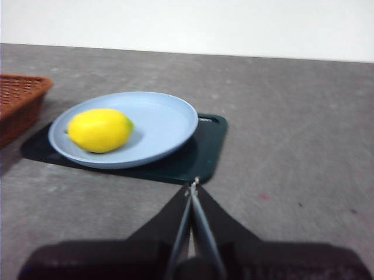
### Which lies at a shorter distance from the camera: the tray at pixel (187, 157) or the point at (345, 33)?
The tray at pixel (187, 157).

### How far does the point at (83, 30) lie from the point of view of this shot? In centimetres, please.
79.9 centimetres.

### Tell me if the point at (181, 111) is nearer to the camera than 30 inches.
Yes.

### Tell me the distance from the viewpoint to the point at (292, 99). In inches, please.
19.6 inches.

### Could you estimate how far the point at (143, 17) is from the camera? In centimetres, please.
73.9 centimetres.

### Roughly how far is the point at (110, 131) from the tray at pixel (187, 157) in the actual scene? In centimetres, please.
10.2 centimetres.

